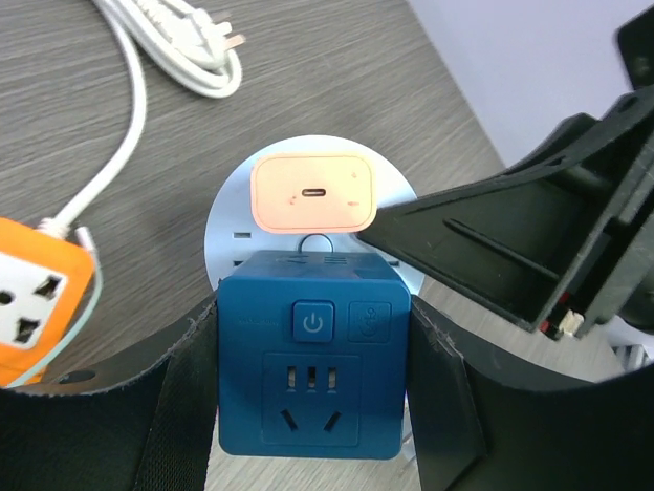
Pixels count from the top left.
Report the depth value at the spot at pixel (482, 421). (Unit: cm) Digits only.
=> 7.4
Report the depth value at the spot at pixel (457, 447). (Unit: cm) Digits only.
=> 8.7
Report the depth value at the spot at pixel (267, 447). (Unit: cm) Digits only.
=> 12.4
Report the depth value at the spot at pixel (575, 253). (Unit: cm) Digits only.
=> 15.2
